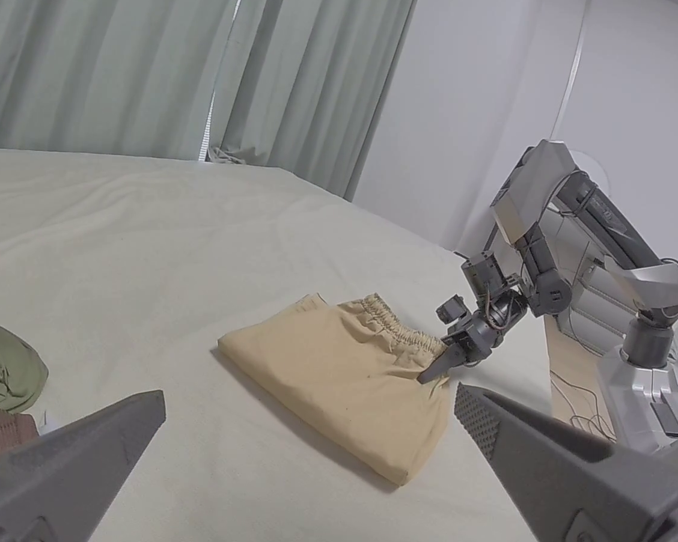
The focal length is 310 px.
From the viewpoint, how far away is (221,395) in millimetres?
305

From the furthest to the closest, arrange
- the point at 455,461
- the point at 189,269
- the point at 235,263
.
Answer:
the point at 235,263
the point at 189,269
the point at 455,461

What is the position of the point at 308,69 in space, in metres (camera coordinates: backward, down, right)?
(-1.490, -1.101, -0.148)

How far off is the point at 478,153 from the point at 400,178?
1.953ft

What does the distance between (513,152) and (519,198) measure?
7.783 ft

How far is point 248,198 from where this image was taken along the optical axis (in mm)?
960

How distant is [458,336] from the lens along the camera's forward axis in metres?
0.444

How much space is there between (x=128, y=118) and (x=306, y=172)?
3.807 ft

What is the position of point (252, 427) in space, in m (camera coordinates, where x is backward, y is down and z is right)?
(-0.287, 0.157, -0.082)

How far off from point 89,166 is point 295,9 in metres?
1.171

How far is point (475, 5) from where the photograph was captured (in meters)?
1.675

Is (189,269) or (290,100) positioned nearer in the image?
(189,269)

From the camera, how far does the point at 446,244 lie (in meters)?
2.353

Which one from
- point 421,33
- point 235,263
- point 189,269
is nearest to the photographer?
point 189,269

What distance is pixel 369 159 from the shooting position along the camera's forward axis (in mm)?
2285

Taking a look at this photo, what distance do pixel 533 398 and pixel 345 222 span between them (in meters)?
0.814

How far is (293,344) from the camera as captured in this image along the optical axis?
37.2 centimetres

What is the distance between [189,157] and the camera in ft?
4.037

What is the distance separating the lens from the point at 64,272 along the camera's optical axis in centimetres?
33.8

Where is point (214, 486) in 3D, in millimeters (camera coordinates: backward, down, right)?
(-219, 182, -97)

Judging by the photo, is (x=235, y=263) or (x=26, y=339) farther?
(x=235, y=263)

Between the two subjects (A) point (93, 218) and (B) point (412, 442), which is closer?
(B) point (412, 442)

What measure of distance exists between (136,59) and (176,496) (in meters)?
1.274
